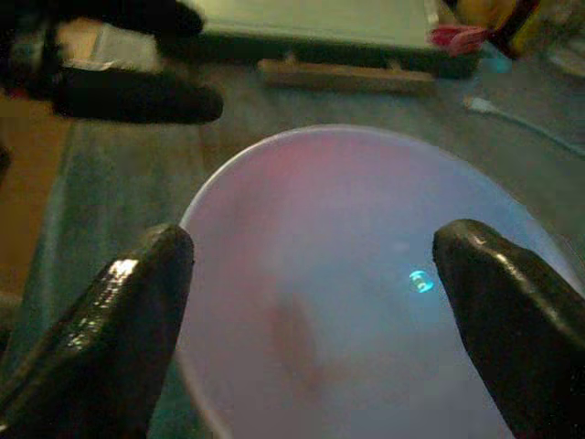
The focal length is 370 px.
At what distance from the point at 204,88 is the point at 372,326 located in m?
0.13

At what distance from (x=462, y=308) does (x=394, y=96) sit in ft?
0.71

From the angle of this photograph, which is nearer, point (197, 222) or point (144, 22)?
point (197, 222)

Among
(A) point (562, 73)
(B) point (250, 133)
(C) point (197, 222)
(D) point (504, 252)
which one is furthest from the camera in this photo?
(A) point (562, 73)

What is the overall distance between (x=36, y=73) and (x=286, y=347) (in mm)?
137

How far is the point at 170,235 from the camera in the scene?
0.291ft

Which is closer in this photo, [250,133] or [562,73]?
[250,133]

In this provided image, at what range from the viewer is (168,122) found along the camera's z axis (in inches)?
6.63

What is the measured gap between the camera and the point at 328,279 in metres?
0.16

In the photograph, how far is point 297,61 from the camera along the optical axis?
0.27m

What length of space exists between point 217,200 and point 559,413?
0.10 m

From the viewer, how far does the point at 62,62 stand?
14.5 centimetres

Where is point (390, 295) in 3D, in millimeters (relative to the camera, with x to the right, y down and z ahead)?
(45, 37, 166)

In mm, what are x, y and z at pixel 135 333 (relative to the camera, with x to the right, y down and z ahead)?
(-27, 21, 65)

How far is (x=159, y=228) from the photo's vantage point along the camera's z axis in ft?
0.31

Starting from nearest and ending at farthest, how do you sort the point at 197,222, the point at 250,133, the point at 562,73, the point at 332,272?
the point at 197,222 < the point at 332,272 < the point at 250,133 < the point at 562,73

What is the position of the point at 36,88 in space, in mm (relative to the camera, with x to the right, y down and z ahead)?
(-96, -48, 140)

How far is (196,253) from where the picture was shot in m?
0.11

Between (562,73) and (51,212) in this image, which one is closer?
(51,212)

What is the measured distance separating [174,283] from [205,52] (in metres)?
0.21

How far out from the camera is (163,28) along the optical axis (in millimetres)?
210

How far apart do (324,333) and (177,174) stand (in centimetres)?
10.8

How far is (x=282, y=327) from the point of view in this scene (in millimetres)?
142
